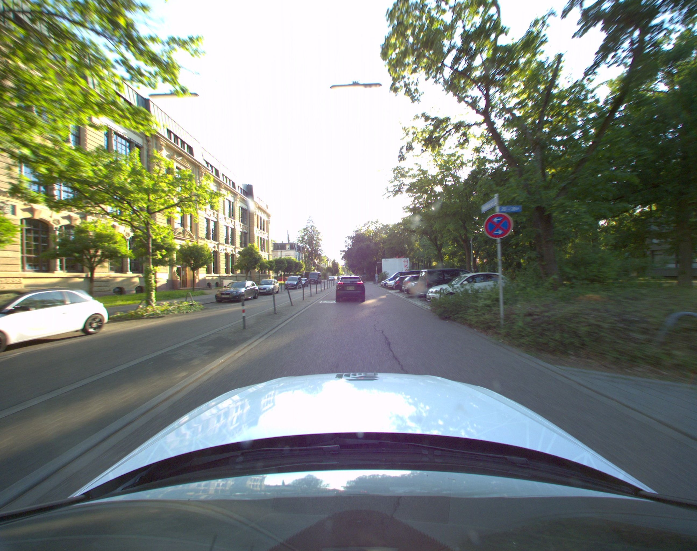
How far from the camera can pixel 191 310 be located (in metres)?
12.9

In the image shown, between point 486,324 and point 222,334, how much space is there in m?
6.98

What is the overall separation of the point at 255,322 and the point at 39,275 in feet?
63.2

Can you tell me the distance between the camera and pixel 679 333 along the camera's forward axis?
3.88m

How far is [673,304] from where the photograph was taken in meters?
4.79

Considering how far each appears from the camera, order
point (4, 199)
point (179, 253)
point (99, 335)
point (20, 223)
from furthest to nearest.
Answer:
point (179, 253)
point (4, 199)
point (20, 223)
point (99, 335)

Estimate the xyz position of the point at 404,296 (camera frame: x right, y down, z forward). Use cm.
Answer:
(361, 155, 1851)

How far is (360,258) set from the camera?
66689mm

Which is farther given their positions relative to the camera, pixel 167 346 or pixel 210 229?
pixel 210 229

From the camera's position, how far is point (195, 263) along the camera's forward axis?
24724 mm

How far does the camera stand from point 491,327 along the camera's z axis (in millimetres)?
6663

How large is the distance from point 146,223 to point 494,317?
14113 mm

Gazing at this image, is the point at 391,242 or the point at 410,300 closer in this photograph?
the point at 410,300

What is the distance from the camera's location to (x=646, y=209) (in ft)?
48.4

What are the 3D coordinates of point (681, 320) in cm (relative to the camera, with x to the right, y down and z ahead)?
(512, 71, 407)

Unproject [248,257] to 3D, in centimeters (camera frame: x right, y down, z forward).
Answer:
(-1436, -220, 3557)

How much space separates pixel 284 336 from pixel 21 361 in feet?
17.3

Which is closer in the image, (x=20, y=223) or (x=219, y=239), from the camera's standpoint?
(x=20, y=223)

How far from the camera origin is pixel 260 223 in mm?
57219

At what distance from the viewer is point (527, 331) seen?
5.28 metres

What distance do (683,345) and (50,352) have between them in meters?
12.1

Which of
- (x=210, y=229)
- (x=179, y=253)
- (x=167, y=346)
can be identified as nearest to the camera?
(x=167, y=346)

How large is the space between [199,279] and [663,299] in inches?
1536
